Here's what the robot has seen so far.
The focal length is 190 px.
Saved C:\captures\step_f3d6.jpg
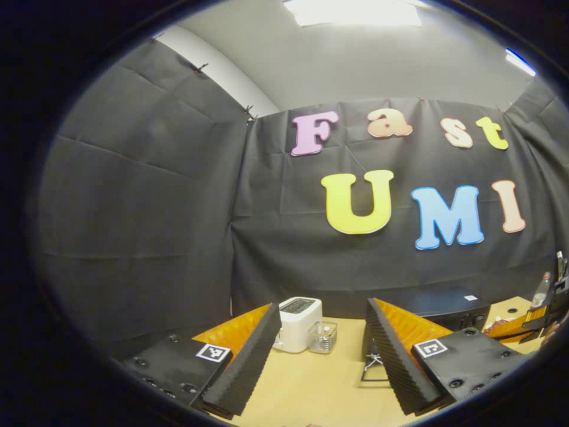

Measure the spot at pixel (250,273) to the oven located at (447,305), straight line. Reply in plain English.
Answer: Between the spot at pixel (250,273) and the oven located at (447,305), the distance is 90.7 cm.
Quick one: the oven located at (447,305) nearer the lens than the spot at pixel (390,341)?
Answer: no
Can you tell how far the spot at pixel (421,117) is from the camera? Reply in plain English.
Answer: The depth of the spot at pixel (421,117) is 78.2 cm.
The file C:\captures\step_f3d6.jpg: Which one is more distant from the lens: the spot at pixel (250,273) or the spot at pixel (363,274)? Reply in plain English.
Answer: Given the spot at pixel (250,273) and the spot at pixel (363,274), the farther one from the lens is the spot at pixel (250,273).
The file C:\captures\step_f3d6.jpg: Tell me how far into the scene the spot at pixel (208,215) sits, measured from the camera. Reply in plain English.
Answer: The estimated depth of the spot at pixel (208,215) from the camera is 90.6 cm.
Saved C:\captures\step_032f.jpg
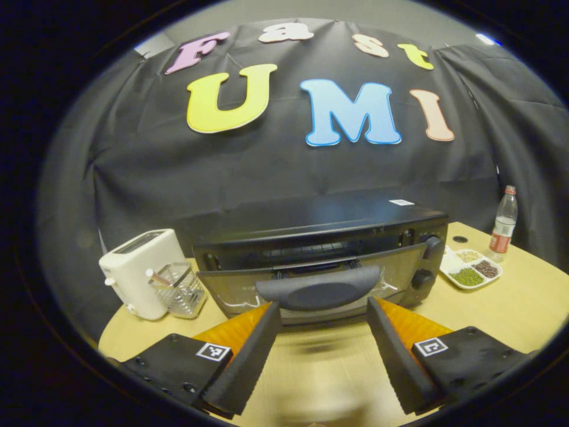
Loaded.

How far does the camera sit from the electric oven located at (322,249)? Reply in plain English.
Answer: Relative to the camera, the electric oven located at (322,249) sits at a depth of 21.6 cm.
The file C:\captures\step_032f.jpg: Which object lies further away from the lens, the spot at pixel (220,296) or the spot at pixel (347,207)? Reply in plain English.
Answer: Depth comparison of the spot at pixel (220,296) and the spot at pixel (347,207): the farther is the spot at pixel (347,207).
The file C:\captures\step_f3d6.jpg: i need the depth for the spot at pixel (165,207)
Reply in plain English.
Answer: The spot at pixel (165,207) appears at a camera distance of 71.3 cm.
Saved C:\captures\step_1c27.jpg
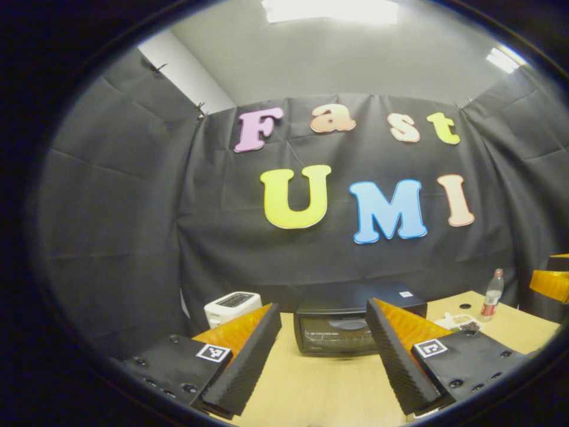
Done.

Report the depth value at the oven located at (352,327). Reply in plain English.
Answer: The oven located at (352,327) appears at a camera distance of 38.9 cm.
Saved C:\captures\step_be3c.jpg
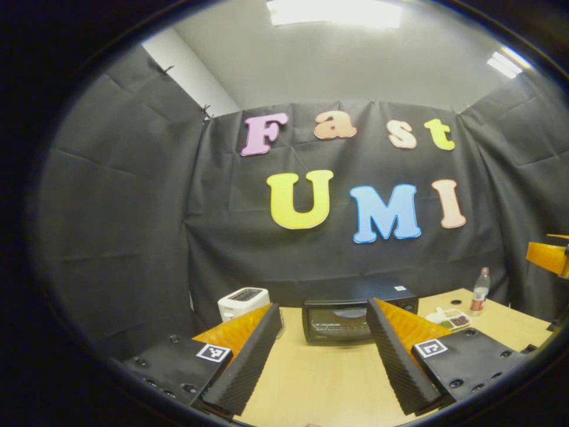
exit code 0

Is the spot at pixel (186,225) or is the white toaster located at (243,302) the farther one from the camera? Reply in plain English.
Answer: Of the spot at pixel (186,225) and the white toaster located at (243,302), the one sitting further away is the spot at pixel (186,225).
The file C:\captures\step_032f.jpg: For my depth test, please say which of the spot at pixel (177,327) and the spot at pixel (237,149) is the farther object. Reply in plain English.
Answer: In terms of distance to the camera, between the spot at pixel (177,327) and the spot at pixel (237,149) the larger belongs to the spot at pixel (237,149).
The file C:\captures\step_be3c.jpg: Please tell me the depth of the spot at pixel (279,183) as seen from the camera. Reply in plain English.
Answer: From the lens, the spot at pixel (279,183) is about 101.9 cm away.
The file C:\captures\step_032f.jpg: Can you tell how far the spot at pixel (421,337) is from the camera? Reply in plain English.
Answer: The z-distance from the camera to the spot at pixel (421,337) is 6.1 cm.
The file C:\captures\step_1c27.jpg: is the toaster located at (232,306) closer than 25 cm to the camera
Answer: no
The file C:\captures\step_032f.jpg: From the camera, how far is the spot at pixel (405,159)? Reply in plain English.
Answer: The depth of the spot at pixel (405,159) is 55.9 cm.
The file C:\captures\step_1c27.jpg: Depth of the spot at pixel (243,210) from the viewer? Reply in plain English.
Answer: As far as I can tell, the spot at pixel (243,210) is 95.0 cm from the camera.
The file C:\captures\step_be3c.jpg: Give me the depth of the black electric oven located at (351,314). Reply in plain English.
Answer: Seen from the camera, the black electric oven located at (351,314) lies at a depth of 46.2 cm.
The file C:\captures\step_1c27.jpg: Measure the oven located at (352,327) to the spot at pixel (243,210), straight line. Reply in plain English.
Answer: The actual distance between the oven located at (352,327) and the spot at pixel (243,210) is close to 76.2 cm.
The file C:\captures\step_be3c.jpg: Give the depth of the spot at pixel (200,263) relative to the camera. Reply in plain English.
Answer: The depth of the spot at pixel (200,263) is 99.6 cm.
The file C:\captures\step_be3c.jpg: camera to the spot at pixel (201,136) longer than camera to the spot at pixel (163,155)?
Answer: yes
